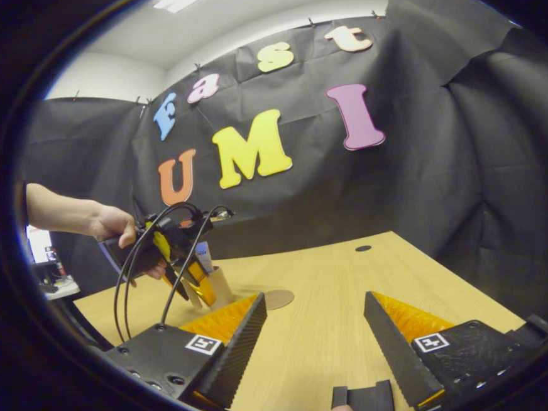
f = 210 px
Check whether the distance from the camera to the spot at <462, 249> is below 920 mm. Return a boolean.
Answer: true
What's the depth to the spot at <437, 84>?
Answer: roughly 460 mm
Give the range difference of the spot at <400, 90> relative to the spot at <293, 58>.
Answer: roughly -218 mm
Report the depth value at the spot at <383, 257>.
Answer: roughly 460 mm
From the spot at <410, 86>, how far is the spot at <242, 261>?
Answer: roughly 1083 mm
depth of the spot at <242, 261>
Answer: roughly 832 mm
